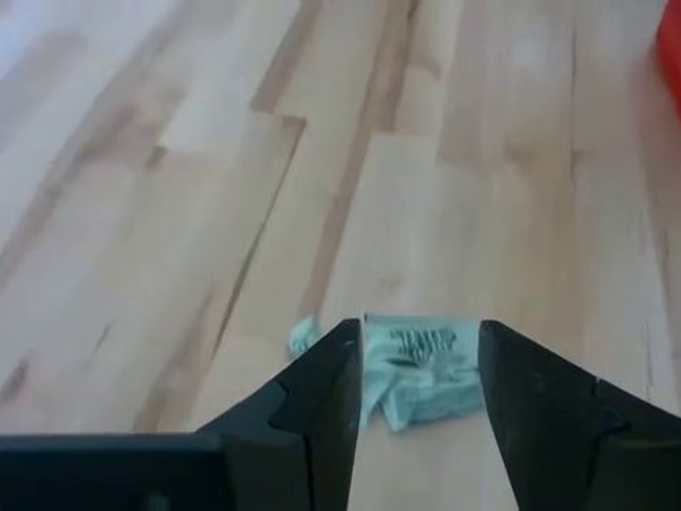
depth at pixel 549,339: 22.2 cm
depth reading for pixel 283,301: 23.9 cm
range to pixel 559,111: 31.2 cm
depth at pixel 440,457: 19.5 cm
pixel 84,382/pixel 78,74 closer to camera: pixel 84,382
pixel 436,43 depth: 35.5 cm
